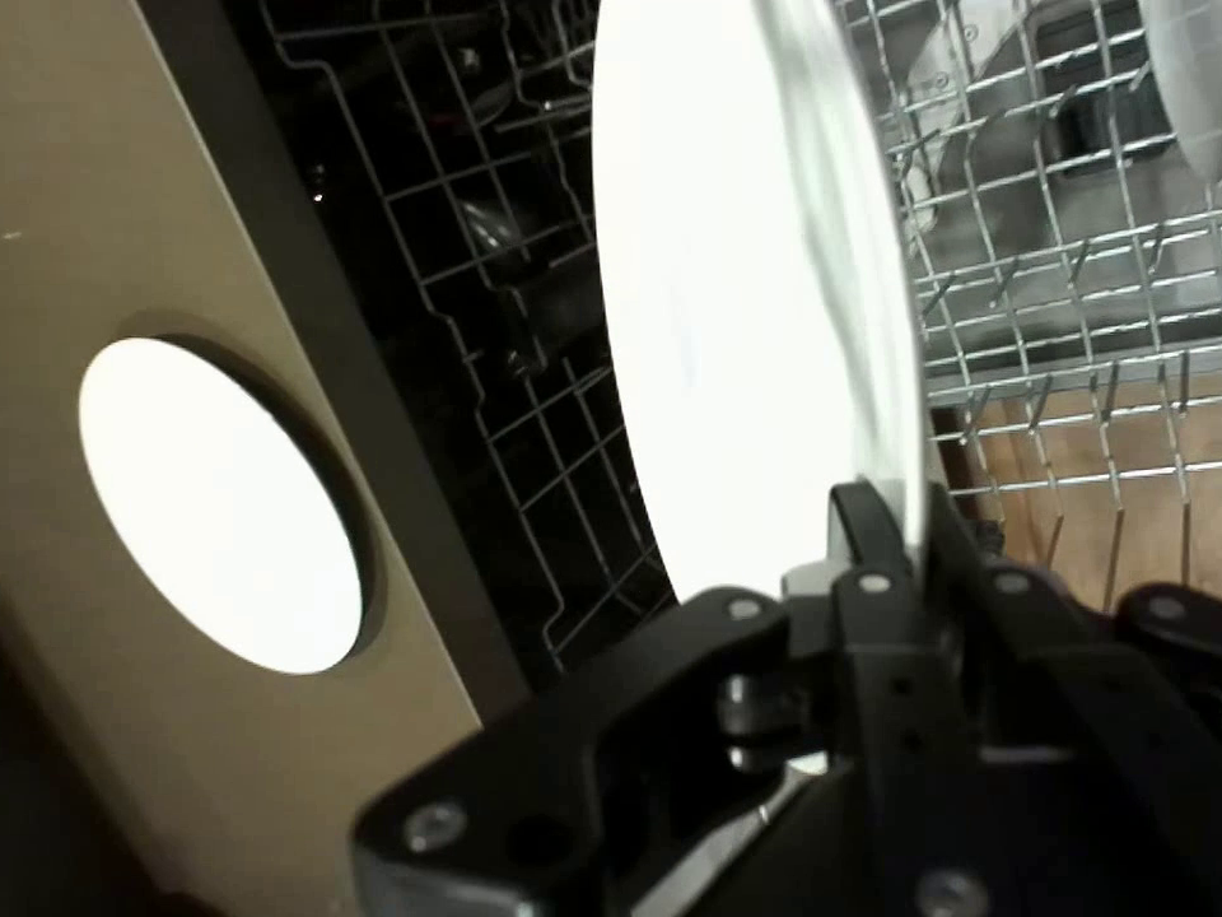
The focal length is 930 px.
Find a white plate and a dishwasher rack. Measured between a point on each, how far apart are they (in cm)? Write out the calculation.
White plate: at (215, 501), depth: about 49.3 cm
Dishwasher rack: at (458, 78), depth: about 66.4 cm
Gap across the image: about 30.4 cm
Depth gap = 66.4 - 49.3 = 17.1 cm
Distance = sqrt(gap across the image^2 + depth gap^2) = sqrt(30.4^2 + 17.1^2) = 34.9 cm
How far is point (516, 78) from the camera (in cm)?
67.5
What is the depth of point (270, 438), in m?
0.44
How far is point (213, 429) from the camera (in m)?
0.46
